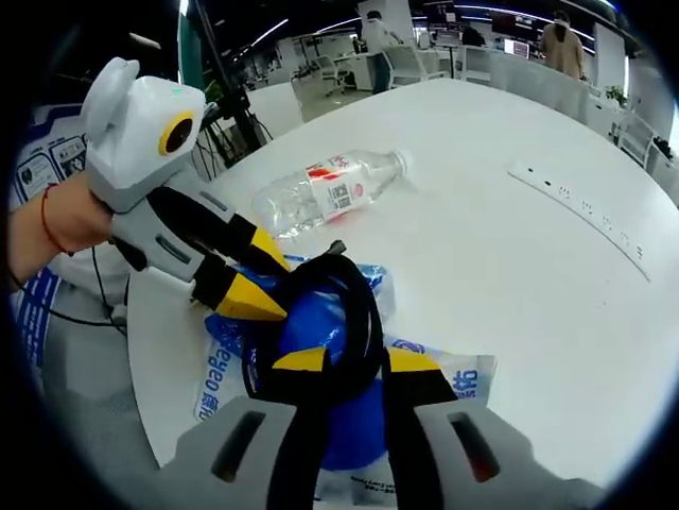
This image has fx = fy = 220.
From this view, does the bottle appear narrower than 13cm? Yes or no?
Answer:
yes
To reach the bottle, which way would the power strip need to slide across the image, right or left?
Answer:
left
